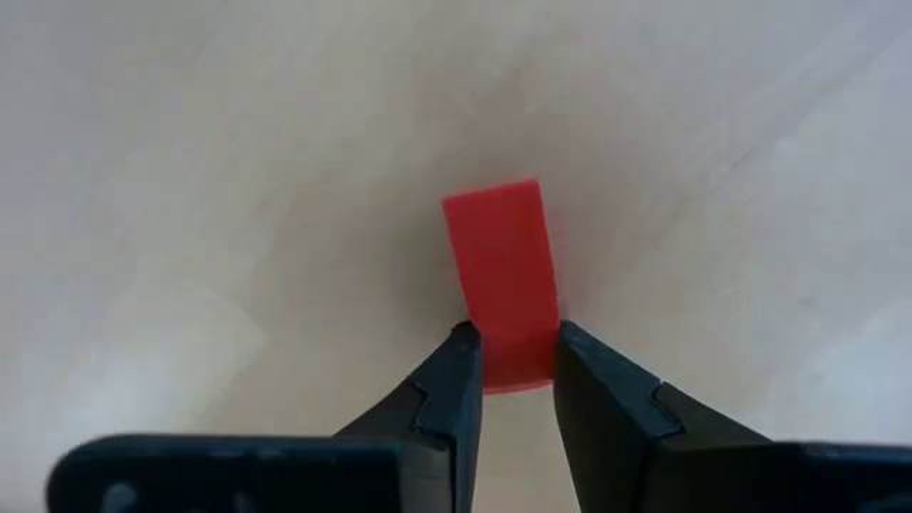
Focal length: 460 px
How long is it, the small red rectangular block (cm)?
4
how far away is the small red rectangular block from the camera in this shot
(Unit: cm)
9
